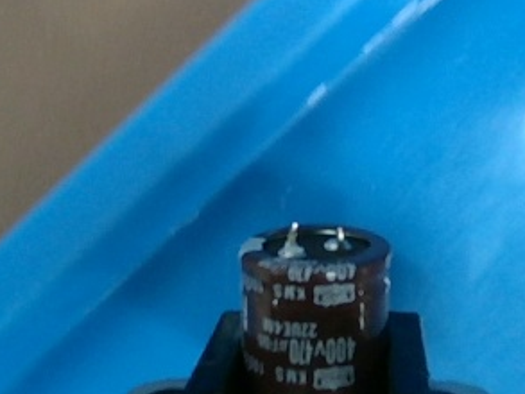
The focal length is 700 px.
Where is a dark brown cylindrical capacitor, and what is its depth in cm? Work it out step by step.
Pixel: (314, 282)
Edge pixels: (244, 359), (384, 359)
Size in the image = 384 - 244 = 140 px
Actual size: about 2.7 cm
Distance from the camera = focal length * actual size / size in the image = 700 * 2.7 / 140 = 13.5 cm
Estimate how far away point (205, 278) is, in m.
0.17
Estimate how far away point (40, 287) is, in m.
0.14
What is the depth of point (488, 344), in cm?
17.2
